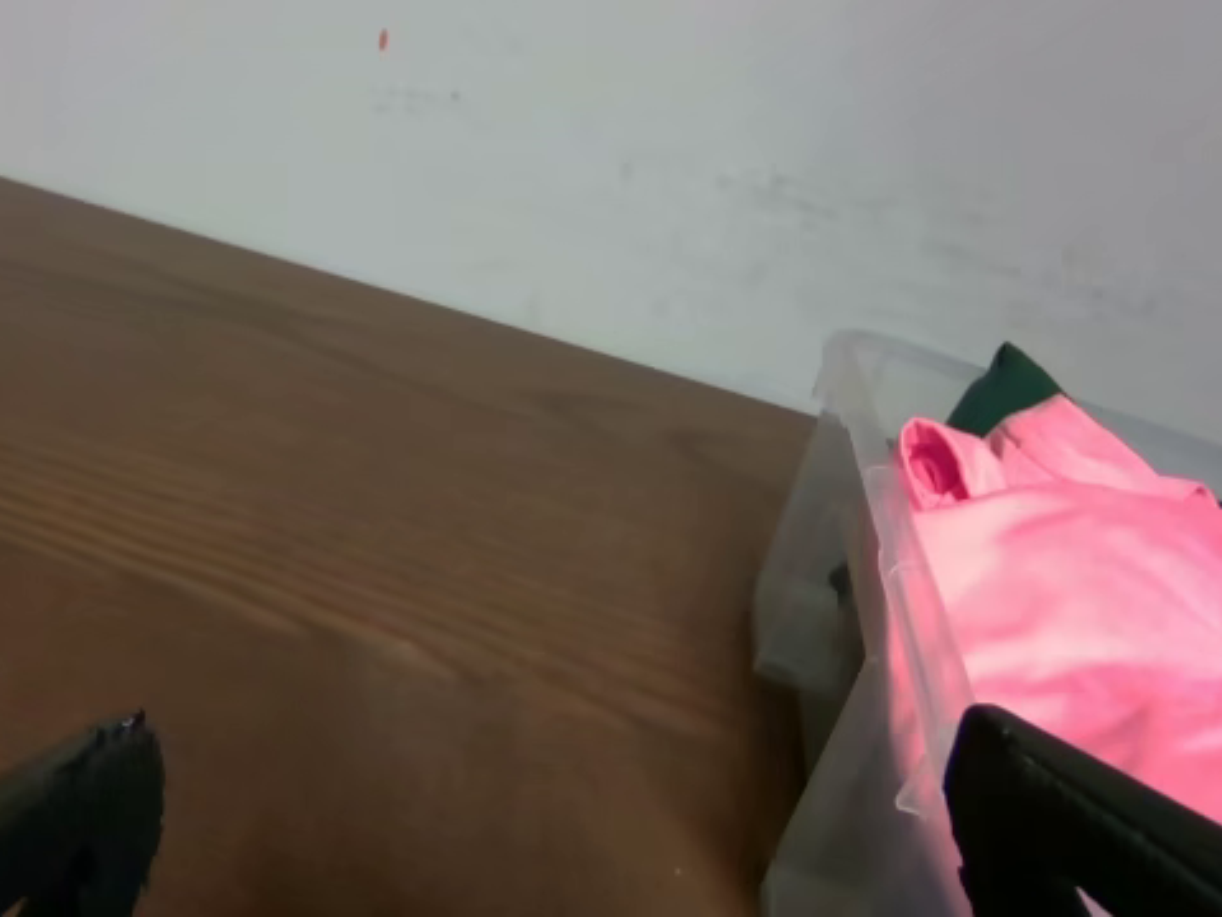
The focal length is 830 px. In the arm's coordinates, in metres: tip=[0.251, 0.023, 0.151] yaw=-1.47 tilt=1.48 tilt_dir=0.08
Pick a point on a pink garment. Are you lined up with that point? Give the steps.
Pink garment: at (1139, 635)
Going straight down, the gripper lands: below the picture
Error right in the picture ≈ 0.169 m
Error up in the picture ≈ 0.092 m
Picture right, in the arm's axes = (cos(yaw), sin(yaw)) = (cos(-1.47), sin(-1.47)) = (0.101, -0.995)
Picture up, in the arm's axes = (-sin(yaw), cos(yaw)) = (0.995, 0.101)
Move = error right × picture right + error up × picture up = 0.169 × (0.101, -0.995) + 0.092 × (0.995, 0.101) = (0.109, -0.159) m
Target = tip + move = (0.251, 0.023) + (0.109, -0.159) = (0.360, -0.136) m
Distance to move = √(0.109² + (-0.159)²) = 0.193 m
Lined up (within 0.02 m)? 0.193 ≥ 0.02, so no
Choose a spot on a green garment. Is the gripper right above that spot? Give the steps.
Green garment: at (1017, 383)
Going straight down, the gripper lands: below the picture
Error right in the picture ≈ 0.207 m
Error up in the picture ≈ 0.238 m
Picture right, in the arm's axes = (cos(yaw), sin(yaw)) = (cos(-1.47), sin(-1.47)) = (0.101, -0.995)
Picture up, in the arm's axes = (-sin(yaw), cos(yaw)) = (0.995, 0.101)
Move = error right × picture right + error up × picture up = 0.207 × (0.101, -0.995) + 0.238 × (0.995, 0.101) = (0.258, -0.182) m
Target = tip + move = (0.251, 0.023) + (0.258, -0.182) = (0.509, -0.159) m
Distance to move = √(0.258² + (-0.182)²) = 0.316 m
Lined up (within 0.02 m)? 0.316 ≥ 0.02, so no
